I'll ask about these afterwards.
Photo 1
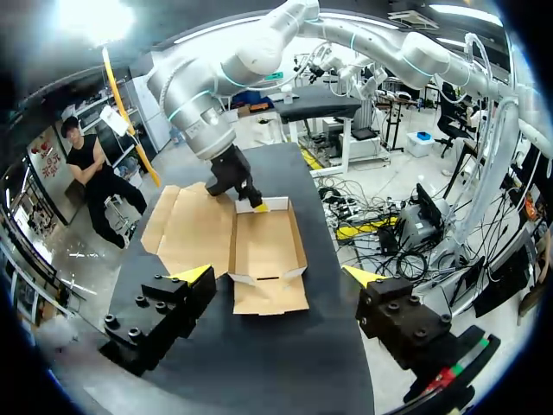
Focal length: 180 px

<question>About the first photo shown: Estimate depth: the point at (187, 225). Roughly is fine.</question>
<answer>Approximately 338 millimeters</answer>
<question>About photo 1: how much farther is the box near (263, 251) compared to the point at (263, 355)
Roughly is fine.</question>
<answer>Approximately 148 millimeters</answer>
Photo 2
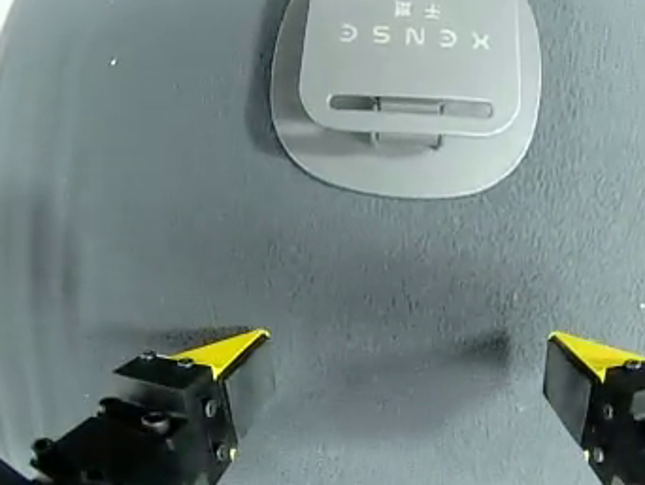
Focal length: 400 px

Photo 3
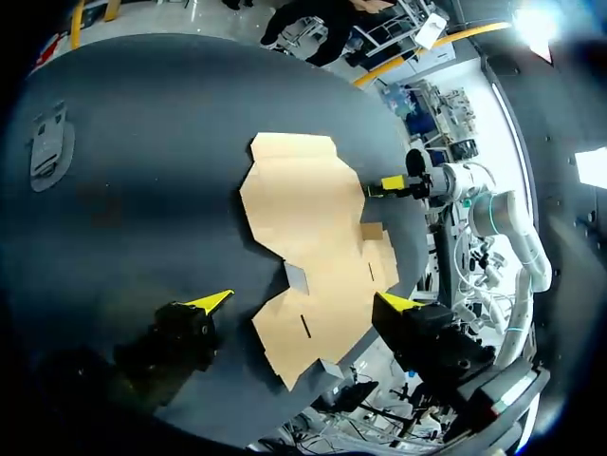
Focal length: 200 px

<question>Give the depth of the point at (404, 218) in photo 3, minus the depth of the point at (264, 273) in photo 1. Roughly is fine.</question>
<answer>204 millimeters</answer>
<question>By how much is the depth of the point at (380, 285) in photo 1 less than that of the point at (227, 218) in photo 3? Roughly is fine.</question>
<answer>149 millimeters</answer>
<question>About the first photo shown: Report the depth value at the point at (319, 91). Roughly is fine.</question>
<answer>Approximately 1661 millimeters</answer>
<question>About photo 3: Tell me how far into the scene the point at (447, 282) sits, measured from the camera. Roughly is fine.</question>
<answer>Approximately 1152 millimeters</answer>
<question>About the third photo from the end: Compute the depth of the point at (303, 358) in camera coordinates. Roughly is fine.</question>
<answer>Approximately 236 millimeters</answer>
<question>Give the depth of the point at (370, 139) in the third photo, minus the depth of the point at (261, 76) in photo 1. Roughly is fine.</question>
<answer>203 millimeters</answer>
